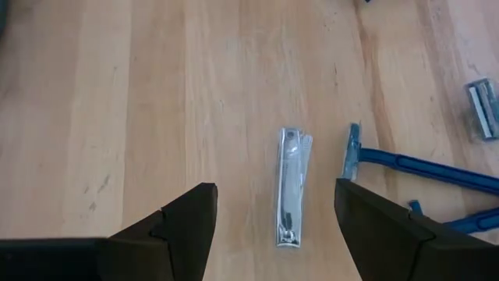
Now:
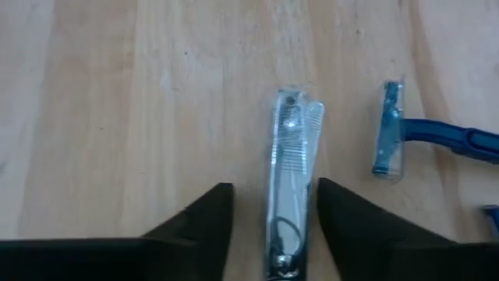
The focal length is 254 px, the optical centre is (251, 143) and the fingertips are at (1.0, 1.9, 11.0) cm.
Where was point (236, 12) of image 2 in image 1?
[253, 72]
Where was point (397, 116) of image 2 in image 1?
[356, 146]
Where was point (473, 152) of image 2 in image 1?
[400, 169]
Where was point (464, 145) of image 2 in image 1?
[394, 165]
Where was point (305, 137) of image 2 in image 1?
[300, 159]
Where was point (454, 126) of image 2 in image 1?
[389, 153]
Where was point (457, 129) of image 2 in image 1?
[391, 155]
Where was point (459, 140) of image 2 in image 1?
[391, 162]
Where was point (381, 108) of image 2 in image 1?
[347, 140]
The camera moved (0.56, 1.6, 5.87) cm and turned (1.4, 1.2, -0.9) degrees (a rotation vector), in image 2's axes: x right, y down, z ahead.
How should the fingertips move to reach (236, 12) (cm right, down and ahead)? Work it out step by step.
Same point in image 1: (253, 72)
Lens distortion: small
Without the rotation = (253, 72) rotated by (-1.4, -1.2, 0.9) degrees = (249, 79)
Shift in y = 79 - 12 = 67 px
Pixels from centre = 79 - 143 = -64 px
Depth = (focal length · move down - pixels from centre · move ahead) / shift = (254 · 1.6 - (-64) · 5.87) / 67 = (406.4 - (-375.68)) / 67 = 782.08 / 67 = 11.7 cm
Right of the camera = (x - centre x) · depth / focal length = (236 - 251) · 11.7 / 254 = -0.7 cm
Down from the camera = (y - centre y) · depth / focal length = (12 - 143) · 11.7 / 254 = -6.0 cm
Offset = (right, down, depth) - fingertips = (-0.7, -6.0, 11.7) - (1.0, 1.9, 11.0) = (-1.7, -7.9, 0.7) cm
Would the fingertips close on that exact spot? no
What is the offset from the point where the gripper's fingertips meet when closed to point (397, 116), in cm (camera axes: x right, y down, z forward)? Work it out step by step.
Same point in image 1: (356, 146)
Lens distortion: small
Without the rotation = (356, 146) rotated by (-1.4, -1.2, 0.9) degrees = (350, 154)
Shift in x = 350 - 397 = -47 px
Pixels from centre = 350 - 251 = 99 px
Depth = (focal length · move right - pixels from centre · move ahead) / shift = (254 · 0.56 - 99 · 5.87) / (-47) = (142.24 - 581.13) / (-47) = -438.89 / (-47) = 9.3 cm
Right of the camera = (x - centre x) · depth / focal length = (397 - 251) · 9.3 / 254 = 5.3 cm
Down from the camera = (y - centre y) · depth / focal length = (116 - 143) · 9.3 / 254 = -1.0 cm
Offset = (right, down, depth) - fingertips = (5.3, -1.0, 9.3) - (1.0, 1.9, 11.0) = (4.3, -2.9, -1.7) cm
Would the fingertips close on that exact spot? no
